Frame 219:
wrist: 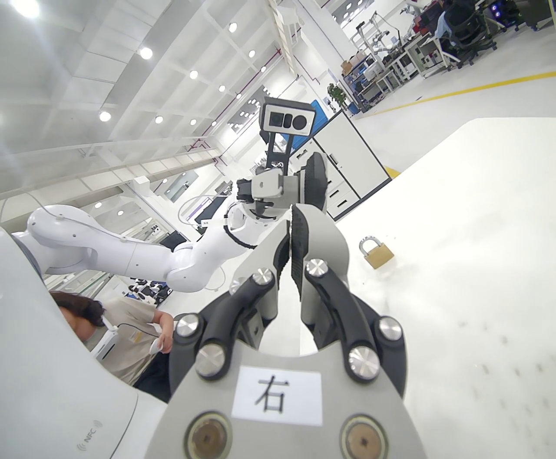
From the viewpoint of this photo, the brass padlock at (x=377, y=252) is 0.4 m away.
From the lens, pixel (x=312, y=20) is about 4.7 m away.
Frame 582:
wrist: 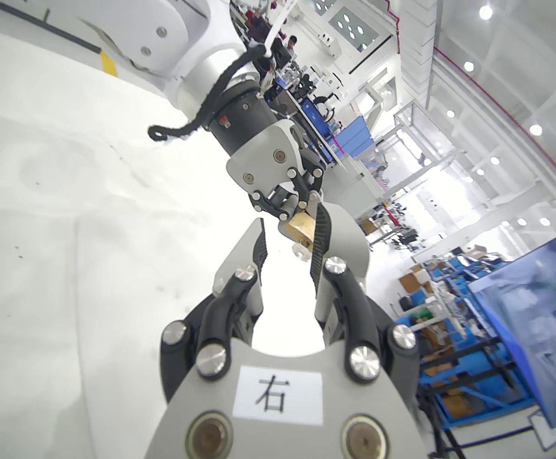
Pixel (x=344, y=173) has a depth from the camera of 3.2 m.
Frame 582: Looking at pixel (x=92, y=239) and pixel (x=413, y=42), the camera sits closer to pixel (x=92, y=239).
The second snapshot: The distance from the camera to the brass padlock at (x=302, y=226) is 0.2 m.
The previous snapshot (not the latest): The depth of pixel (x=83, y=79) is 2.7 m.
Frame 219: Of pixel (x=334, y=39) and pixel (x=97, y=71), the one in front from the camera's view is pixel (x=97, y=71).
